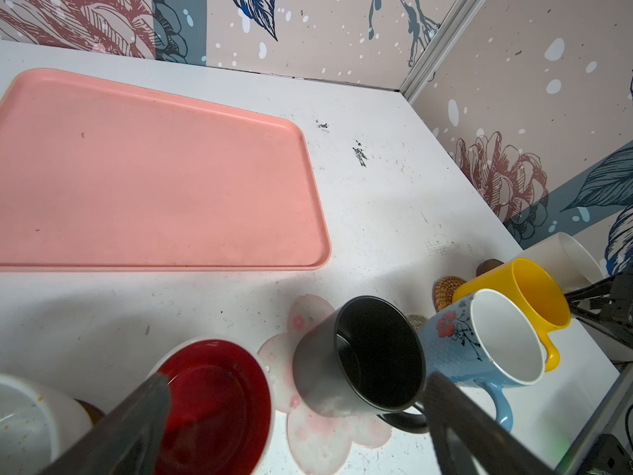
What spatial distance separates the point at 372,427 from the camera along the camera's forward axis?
0.919 feet

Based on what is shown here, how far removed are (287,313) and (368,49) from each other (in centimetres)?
62.9

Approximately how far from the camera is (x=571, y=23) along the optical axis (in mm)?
514

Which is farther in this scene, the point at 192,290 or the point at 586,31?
the point at 586,31

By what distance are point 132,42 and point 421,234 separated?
57.9 cm

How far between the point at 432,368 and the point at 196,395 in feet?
0.768

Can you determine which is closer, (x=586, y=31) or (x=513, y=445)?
(x=513, y=445)

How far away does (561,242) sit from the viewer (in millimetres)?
399

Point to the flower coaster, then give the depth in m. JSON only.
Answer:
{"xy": [319, 440], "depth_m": 0.254}

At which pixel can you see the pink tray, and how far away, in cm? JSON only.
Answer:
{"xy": [123, 177], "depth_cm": 29.5}

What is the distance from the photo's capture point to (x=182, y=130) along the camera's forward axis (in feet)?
1.202

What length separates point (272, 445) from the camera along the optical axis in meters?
0.236

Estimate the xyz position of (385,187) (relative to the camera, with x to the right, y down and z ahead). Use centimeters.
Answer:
(12.3, -8.6, 50.1)

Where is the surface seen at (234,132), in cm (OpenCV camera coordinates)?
(-13.1, -15.5, 40.7)

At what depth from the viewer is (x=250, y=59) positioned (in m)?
0.536

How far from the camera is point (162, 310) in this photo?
0.819 ft

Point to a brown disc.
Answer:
(489,266)

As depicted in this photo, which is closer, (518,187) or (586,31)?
(586,31)

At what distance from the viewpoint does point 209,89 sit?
0.440 meters

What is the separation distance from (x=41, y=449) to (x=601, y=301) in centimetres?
55.2
